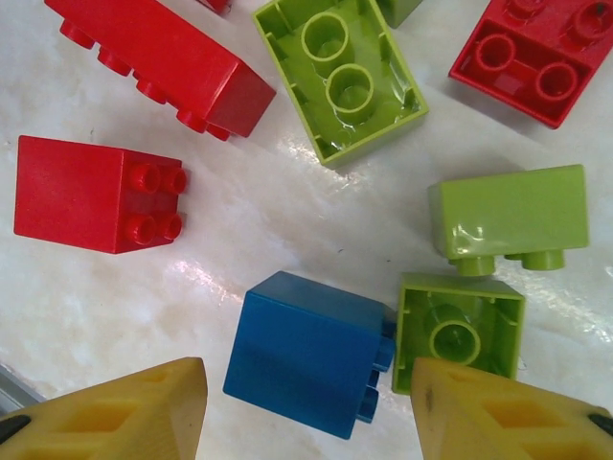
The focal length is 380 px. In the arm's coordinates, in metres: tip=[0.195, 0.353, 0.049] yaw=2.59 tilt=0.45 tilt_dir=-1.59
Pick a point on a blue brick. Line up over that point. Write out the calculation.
Blue brick: at (306, 350)
Going straight down, the gripper lands at: (316, 363)
Offset right in the image ~ -0.002 m
Offset up in the image ~ 0.003 m
Image right, in the arm's axes = (cos(yaw), sin(yaw)) = (cos(2.59), sin(2.59)) = (-0.852, 0.524)
Image up, in the arm's axes = (-sin(yaw), cos(yaw)) = (-0.524, -0.852)
Move = offset right * image right + offset up * image up = -0.002 * (-0.852, 0.524) + 0.003 * (-0.524, -0.852) = (0.000, -0.004) m
Goal = tip + move = (0.195, 0.353) + (0.000, -0.004) = (0.195, 0.349) m
Length of the move = sqrt(0.000**2 + (-0.004)**2) = 0.004 m
Lined up to begin with (within 0.02 m)? 0.004 < 0.02, so yes
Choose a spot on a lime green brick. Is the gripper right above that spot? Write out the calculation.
Lime green brick: at (459, 331)
Going straight down, the gripper lands at: (316, 363)
Offset right in the image ~ 0.039 m
Offset up in the image ~ 0.006 m
Image right, in the arm's axes = (cos(yaw), sin(yaw)) = (cos(2.59), sin(2.59)) = (-0.852, 0.524)
Image up, in the arm's axes = (-sin(yaw), cos(yaw)) = (-0.524, -0.852)
Move = offset right * image right + offset up * image up = 0.039 * (-0.852, 0.524) + 0.006 * (-0.524, -0.852) = (-0.036, 0.015) m
Goal = tip + move = (0.195, 0.353) + (-0.036, 0.015) = (0.159, 0.368) m
Length of the move = sqrt((-0.036)**2 + 0.015**2) = 0.039 m
Lined up (within 0.02 m)? 0.039 >= 0.02, so no
